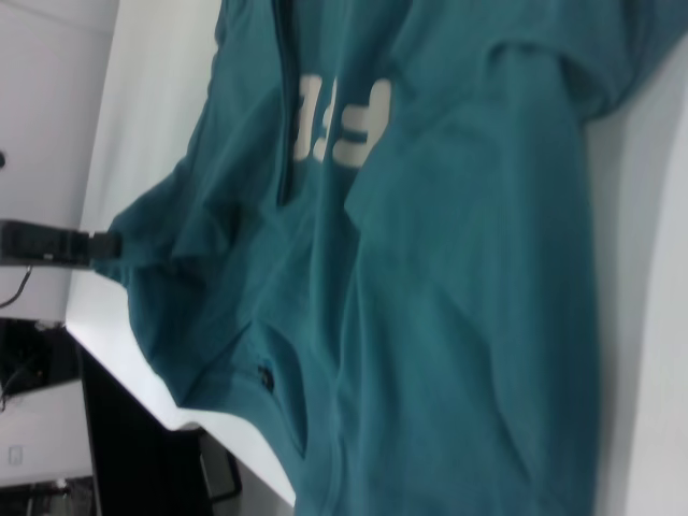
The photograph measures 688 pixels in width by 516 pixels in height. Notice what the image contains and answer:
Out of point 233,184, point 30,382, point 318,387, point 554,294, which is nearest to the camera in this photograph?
point 554,294

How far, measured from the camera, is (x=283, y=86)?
42.4cm

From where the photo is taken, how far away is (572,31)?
0.252 metres

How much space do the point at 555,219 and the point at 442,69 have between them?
0.370 feet

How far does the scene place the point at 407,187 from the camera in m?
0.310

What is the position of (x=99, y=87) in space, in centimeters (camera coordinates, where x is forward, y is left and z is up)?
(90.7, 34.6, 24.0)

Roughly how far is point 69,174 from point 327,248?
0.676 meters

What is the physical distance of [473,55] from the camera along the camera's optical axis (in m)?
0.300

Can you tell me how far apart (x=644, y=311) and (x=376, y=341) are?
131 mm

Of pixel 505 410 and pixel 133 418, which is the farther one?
pixel 133 418

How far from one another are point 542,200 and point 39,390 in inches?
72.34

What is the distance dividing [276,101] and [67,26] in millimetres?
577

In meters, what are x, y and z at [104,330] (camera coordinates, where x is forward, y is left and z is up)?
(0.723, 0.271, -0.077)

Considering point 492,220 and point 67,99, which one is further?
point 67,99

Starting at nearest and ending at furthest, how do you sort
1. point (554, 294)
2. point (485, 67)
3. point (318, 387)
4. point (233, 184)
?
point (554, 294) → point (485, 67) → point (318, 387) → point (233, 184)

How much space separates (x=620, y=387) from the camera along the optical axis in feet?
0.760

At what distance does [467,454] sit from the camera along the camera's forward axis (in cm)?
26.7

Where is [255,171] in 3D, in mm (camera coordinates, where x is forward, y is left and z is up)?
(451, 66, 62)

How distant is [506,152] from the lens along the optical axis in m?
0.265

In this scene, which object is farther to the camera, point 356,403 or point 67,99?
point 67,99

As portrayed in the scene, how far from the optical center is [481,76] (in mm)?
290

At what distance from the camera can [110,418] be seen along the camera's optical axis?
79.4 centimetres

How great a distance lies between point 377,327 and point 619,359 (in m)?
0.121
